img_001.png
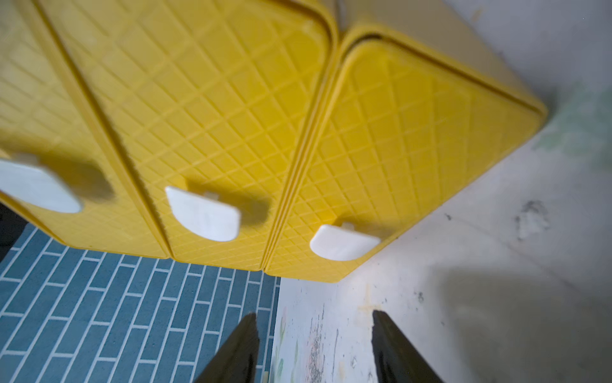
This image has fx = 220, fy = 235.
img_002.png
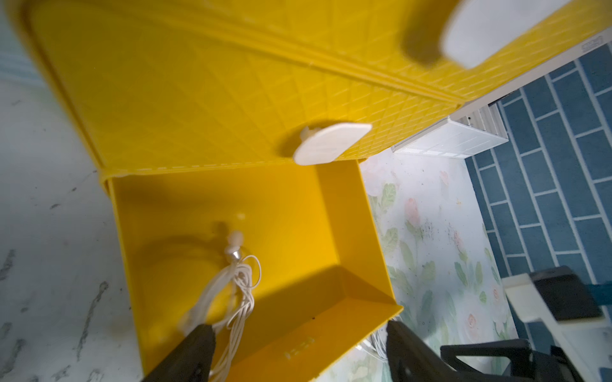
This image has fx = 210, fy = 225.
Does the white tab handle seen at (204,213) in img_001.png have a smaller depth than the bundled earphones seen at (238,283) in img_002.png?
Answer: yes
